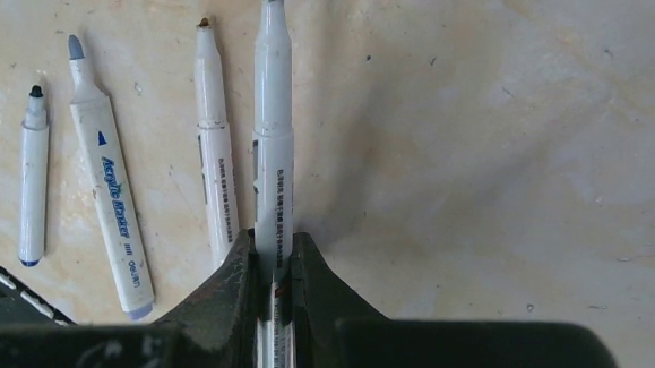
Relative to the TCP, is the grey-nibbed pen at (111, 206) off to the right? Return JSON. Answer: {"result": false}
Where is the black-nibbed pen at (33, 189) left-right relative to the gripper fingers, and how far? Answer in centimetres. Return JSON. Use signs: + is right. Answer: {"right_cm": -9.9}
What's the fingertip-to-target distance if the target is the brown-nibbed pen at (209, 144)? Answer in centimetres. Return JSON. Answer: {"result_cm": 3.9}
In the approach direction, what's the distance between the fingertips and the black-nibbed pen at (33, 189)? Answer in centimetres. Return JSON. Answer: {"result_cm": 2.8}
